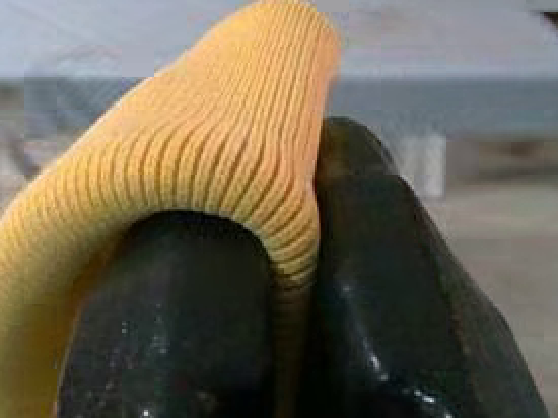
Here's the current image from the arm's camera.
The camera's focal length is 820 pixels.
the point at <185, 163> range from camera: 6.4cm
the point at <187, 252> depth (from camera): 6.4cm
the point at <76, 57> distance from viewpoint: 50.3cm
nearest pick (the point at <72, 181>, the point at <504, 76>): the point at <72, 181>
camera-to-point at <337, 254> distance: 7.0cm
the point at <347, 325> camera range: 6.3cm
